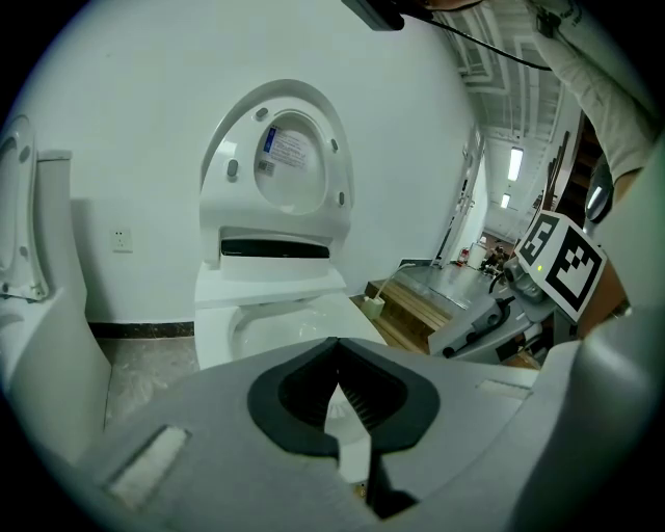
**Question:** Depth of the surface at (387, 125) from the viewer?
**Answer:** 60.4 cm

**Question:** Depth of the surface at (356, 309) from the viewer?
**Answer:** 44.0 cm

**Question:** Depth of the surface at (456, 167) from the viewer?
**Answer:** 125.2 cm

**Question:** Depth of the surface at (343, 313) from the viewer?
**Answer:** 42.2 cm

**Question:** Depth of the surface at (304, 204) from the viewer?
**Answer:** 44.0 cm

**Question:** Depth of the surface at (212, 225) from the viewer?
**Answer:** 26.4 cm

